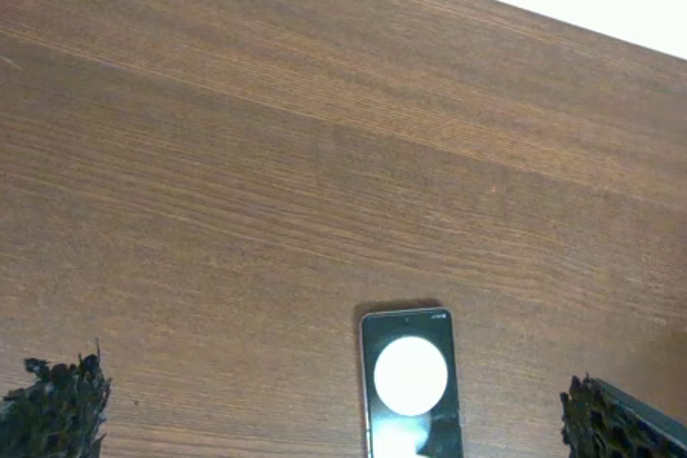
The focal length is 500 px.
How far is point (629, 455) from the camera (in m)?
0.08
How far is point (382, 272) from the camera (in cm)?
38.4
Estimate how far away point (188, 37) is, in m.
0.38
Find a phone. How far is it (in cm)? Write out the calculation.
Position in the image: (407, 336)
Edges: (365, 410), (457, 403)
Span in the image = √((457 − 365)² + (410 − 403)²) = 92 px
True span ≈ 7.0 cm
Depth = focal length × true span / span in the image = 500 × 7.0 / 92 = 38.0 cm
